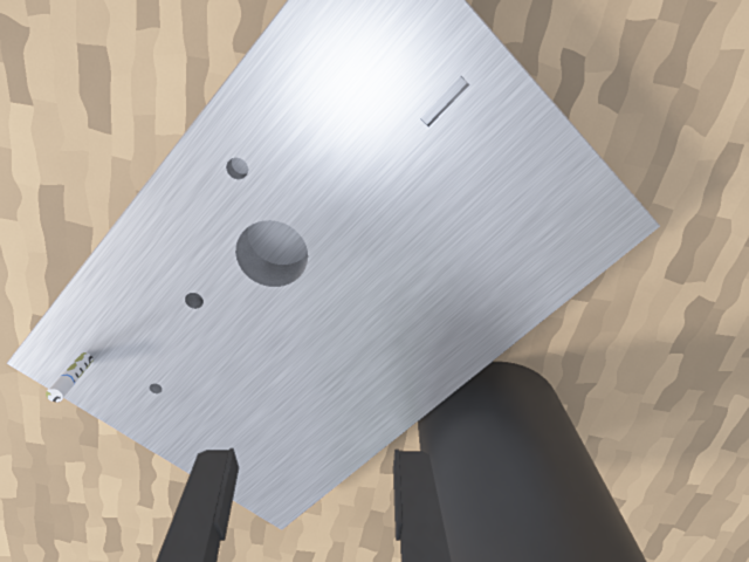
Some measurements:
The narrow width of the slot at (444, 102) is 0.4cm.
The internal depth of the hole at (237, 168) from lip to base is 0.8cm.
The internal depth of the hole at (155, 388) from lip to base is 0.3cm.
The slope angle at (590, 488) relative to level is 89 deg.
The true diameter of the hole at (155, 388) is 0.5cm.
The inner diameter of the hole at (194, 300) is 0.7cm.
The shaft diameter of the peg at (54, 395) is 0.6cm.
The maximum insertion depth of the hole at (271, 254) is 2.1cm.
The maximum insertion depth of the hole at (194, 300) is 0.9cm.
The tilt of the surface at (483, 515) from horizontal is 89 deg.
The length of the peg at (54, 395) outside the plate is 2.4cm.
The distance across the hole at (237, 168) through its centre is 0.8cm.
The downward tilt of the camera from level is 64 deg.
